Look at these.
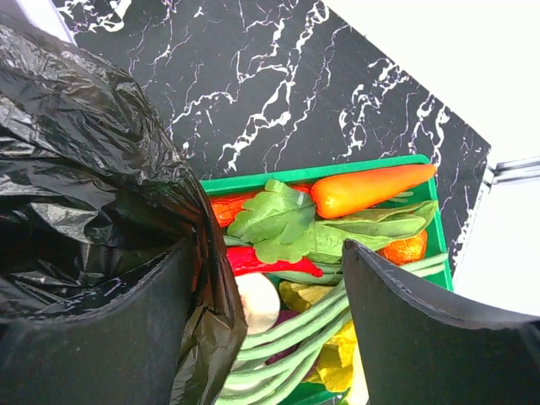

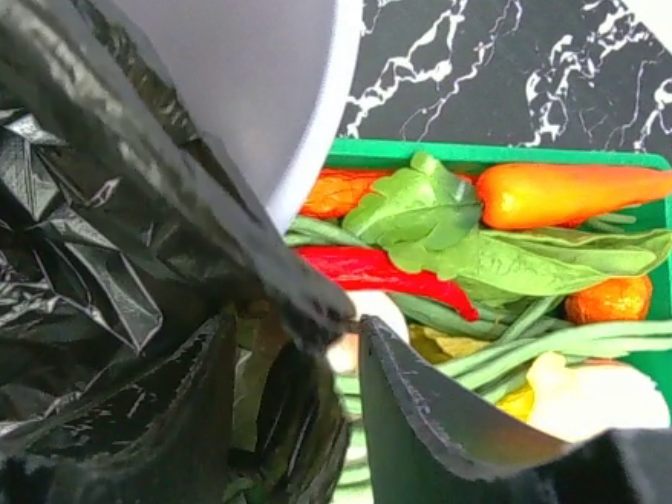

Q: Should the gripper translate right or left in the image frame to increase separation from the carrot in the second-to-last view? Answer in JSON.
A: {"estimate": "left"}
